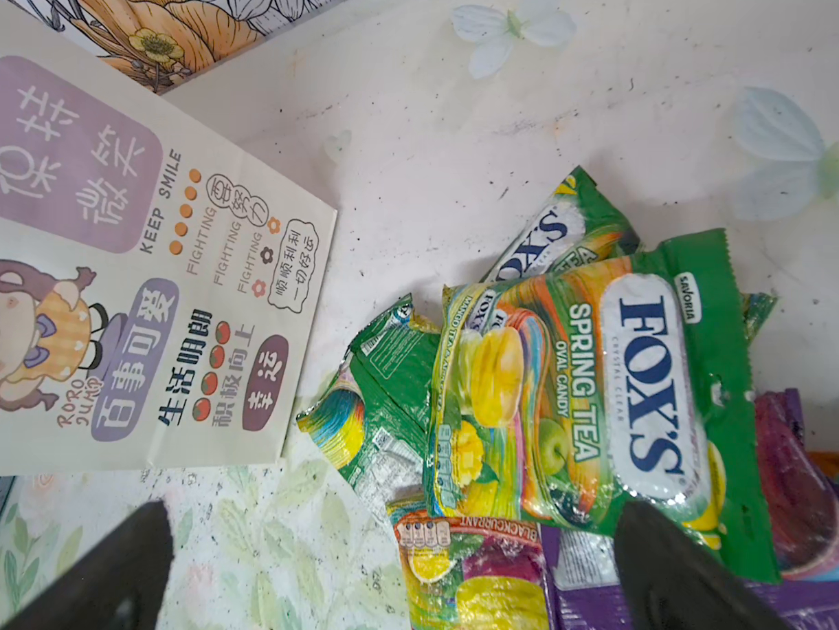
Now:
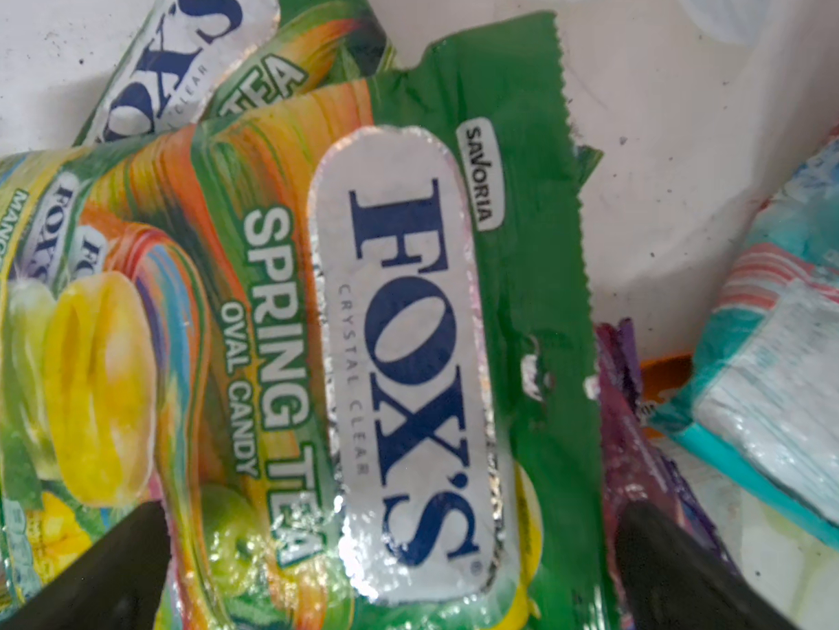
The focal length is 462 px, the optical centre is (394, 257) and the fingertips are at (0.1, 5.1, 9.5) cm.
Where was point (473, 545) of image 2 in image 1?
[680, 470]
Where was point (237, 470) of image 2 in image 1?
[558, 413]
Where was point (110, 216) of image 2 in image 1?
[509, 306]
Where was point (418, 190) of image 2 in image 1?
[653, 300]
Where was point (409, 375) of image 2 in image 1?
[645, 379]
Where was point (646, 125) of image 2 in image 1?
[835, 292]
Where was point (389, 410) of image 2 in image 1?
[635, 393]
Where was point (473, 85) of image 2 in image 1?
[682, 258]
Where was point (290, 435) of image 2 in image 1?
[585, 400]
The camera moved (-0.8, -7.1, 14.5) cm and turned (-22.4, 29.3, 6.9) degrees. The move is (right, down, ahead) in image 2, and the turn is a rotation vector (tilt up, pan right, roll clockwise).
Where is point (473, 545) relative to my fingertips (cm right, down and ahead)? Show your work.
Same point in image 1: (680, 470)
Lens distortion: small
Without the rotation = (680, 470) rotated by (22.4, -29.3, -6.9) degrees = (411, 243)
Parallax in y = 243 - 545 = -302 px
Pixels from centre = 243 - 257 = -14 px
Depth = (focal length × move down - pixels from centre × move ahead) / parallax = (462 × (-7.1) - (-14) × 14.5) / (-302) = (-3280.2 - (-203)) / (-302) = -3077.2 / (-302) = 10.2 cm
Right of the camera ≈ 1.8 cm
Down from the camera ≈ 5.9 cm
From the fingertips = (right, down, depth) - fingertips = (1.8, 5.9, 10.2) - (0.1, 5.1, 9.5) = (1.7, 0.8, 0.7) cm
Between the fingers? maybe
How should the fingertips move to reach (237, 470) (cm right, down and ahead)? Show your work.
Same point in image 1: (558, 413)
Lens distortion: small
Without the rotation = (558, 413) rotated by (22.4, -29.3, -6.9) degrees = (316, 216)
Parallax in y = 216 - 470 = -254 px
Pixels from centre = 216 - 257 = -41 px
Depth = (focal length × move down - pixels from centre × move ahead) / parallax = (462 × (-7.1) - (-41) × 14.5) / (-254) = (-3280.2 - (-594.5)) / (-254) = -2685.7 / (-254) = 10.6 cm
Right of the camera ≈ -3.6 cm
Down from the camera ≈ 4.5 cm
From the fingertips = (right, down, depth) - fingertips = (-3.6, 4.5, 10.6) - (0.1, 5.1, 9.5) = (-3.7, -0.6, 1.1) cm
Between the fingers? maybe
